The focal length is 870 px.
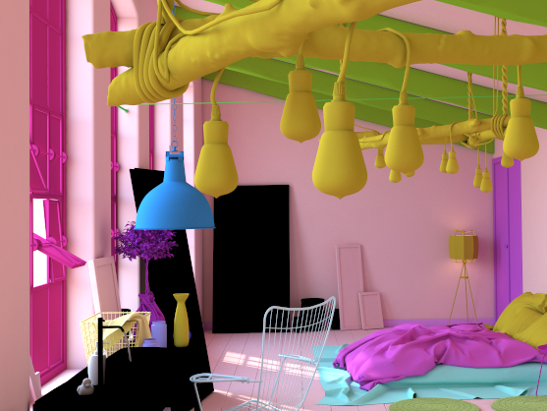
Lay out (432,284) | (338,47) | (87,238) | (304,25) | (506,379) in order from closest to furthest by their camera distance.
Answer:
(304,25) < (338,47) < (87,238) < (506,379) < (432,284)

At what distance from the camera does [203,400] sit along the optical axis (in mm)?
8397

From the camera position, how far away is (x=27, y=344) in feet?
15.4

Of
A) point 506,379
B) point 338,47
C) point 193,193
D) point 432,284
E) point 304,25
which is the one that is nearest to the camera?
point 304,25

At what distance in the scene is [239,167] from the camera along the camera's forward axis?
13.4 metres

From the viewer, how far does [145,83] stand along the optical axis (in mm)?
2127

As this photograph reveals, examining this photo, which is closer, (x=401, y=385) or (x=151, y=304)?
(x=151, y=304)

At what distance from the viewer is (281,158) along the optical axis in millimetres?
13418

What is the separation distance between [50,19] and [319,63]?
169 inches

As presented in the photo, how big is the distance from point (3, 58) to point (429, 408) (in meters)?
5.03

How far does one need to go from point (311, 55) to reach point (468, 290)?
1162 cm

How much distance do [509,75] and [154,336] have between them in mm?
3863

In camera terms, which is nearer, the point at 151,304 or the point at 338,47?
the point at 338,47

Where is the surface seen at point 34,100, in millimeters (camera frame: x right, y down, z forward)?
(-1503, -662, 5588)

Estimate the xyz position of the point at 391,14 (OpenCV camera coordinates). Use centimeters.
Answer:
(104, -168, 758)

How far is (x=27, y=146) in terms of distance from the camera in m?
4.71

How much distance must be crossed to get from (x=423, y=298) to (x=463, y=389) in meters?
4.76

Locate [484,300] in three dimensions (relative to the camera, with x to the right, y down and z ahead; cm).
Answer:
(326, 147, 1332)

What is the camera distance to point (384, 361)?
8805 mm

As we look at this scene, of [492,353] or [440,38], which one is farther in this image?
[492,353]

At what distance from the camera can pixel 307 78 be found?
2128mm

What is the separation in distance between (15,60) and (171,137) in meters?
5.59

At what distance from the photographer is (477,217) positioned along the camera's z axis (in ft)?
43.7
